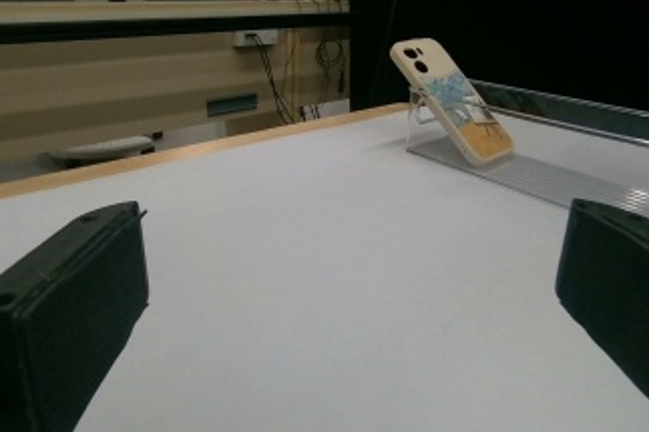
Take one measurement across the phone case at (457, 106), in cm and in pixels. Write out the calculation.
Real size ~ 16.9 cm
Edges: (408, 41), (498, 160)
Size in pixels = sqrt((498 - 408)**2 + (160 - 41)**2) = 149 px
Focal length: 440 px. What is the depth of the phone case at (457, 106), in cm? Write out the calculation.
Depth = focal length * real size / size in pixels = 440 * 16.9 / 149 = 49.9 cm
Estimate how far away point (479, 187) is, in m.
0.41
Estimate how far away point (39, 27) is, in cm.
95.3
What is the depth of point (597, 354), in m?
0.23
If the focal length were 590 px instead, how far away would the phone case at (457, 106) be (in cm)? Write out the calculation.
Depth = focal length * real size / size in pixels = 590 * 16.9 / 149 = 66.9 cm
